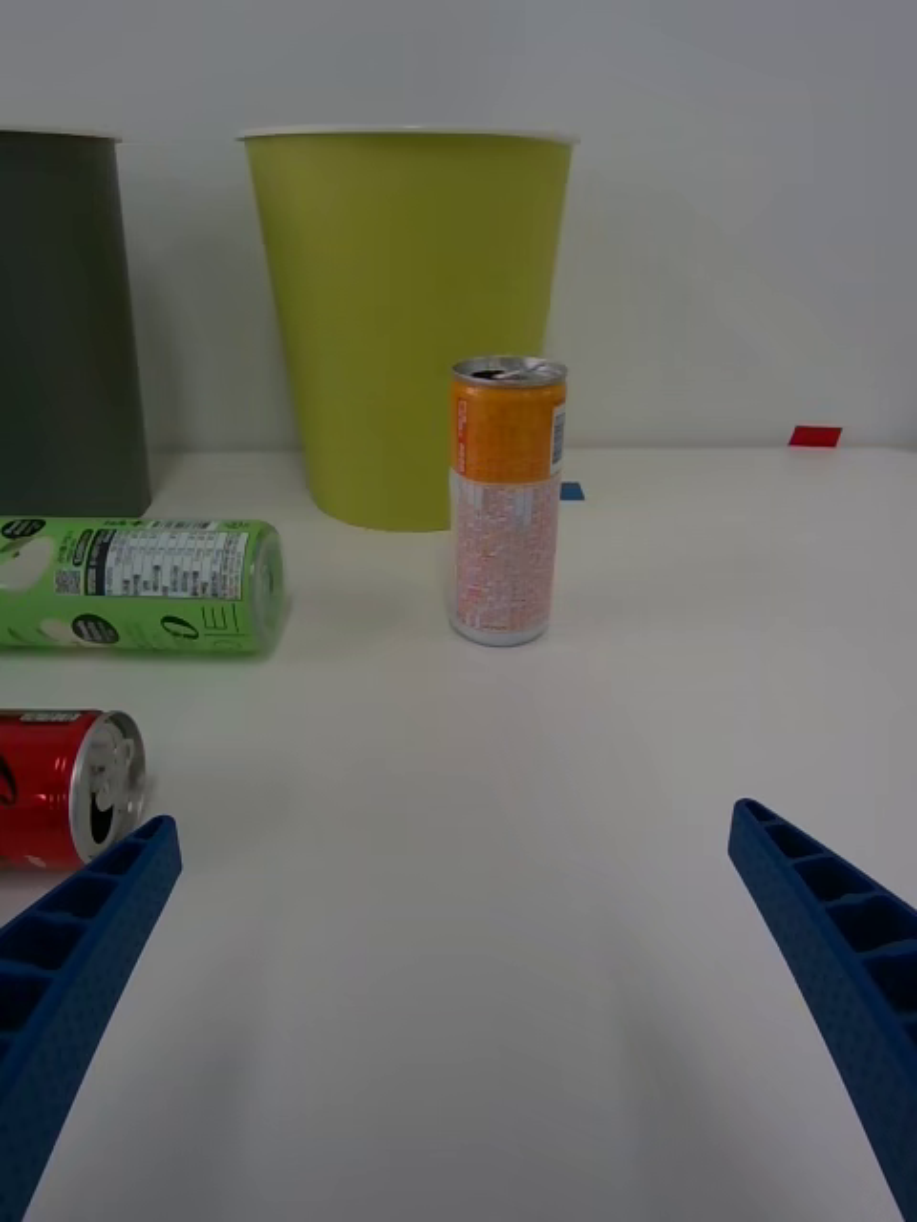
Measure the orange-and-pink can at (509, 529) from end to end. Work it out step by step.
Real size: about 13.9 cm
Edges: (509, 356), (509, 644)
Size in pixels = 644 - 356 = 288 px
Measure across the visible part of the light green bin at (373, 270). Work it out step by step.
Real size: about 22.8 cm
Edges: (408, 128), (408, 529)
Size in pixels = 529 - 128 = 401 px
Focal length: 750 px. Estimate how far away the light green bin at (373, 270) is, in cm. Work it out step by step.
Depth = focal length * real size / size in pixels = 750 * 22.8 / 401 = 42.6 cm
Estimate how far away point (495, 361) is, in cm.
35.1
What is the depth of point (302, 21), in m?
0.500
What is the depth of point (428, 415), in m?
0.460
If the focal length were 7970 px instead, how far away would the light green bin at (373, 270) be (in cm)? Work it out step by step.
Depth = focal length * real size / size in pixels = 7970 * 22.8 / 401 = 453.2 cm
